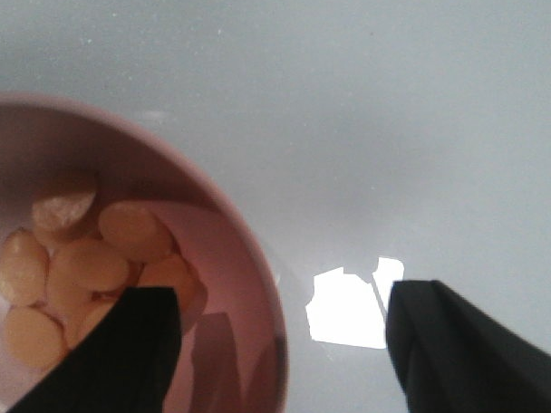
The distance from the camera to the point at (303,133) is 169 mm.
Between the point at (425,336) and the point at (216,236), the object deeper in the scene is the point at (216,236).
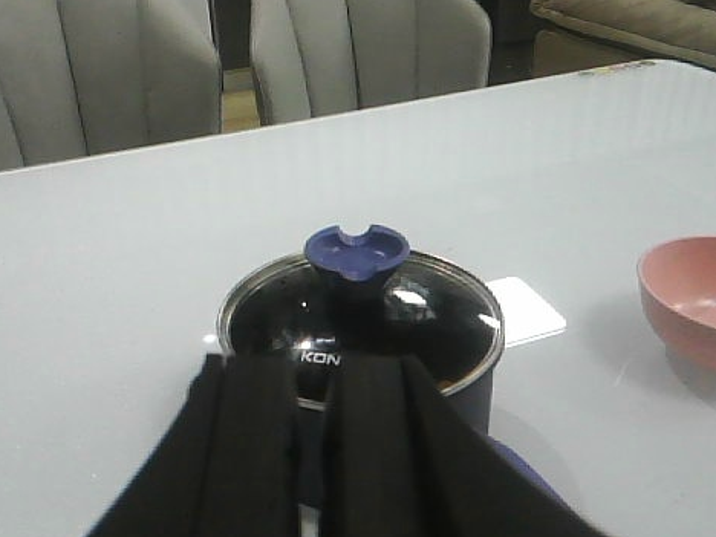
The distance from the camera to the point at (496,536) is 78 mm.
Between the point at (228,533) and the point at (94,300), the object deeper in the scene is the point at (94,300).
